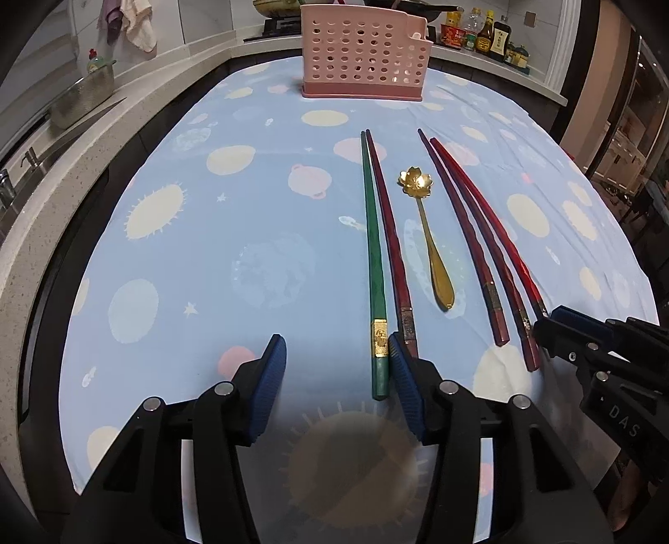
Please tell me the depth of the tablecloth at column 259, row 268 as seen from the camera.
14.8 centimeters.
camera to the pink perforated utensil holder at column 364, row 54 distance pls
25.0 centimeters.
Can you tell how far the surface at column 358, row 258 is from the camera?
15.3 centimeters.
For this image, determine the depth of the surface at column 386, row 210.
17.4 centimeters.
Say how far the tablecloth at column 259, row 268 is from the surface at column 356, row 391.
8.8 centimeters.
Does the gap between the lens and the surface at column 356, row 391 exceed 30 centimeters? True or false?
False.
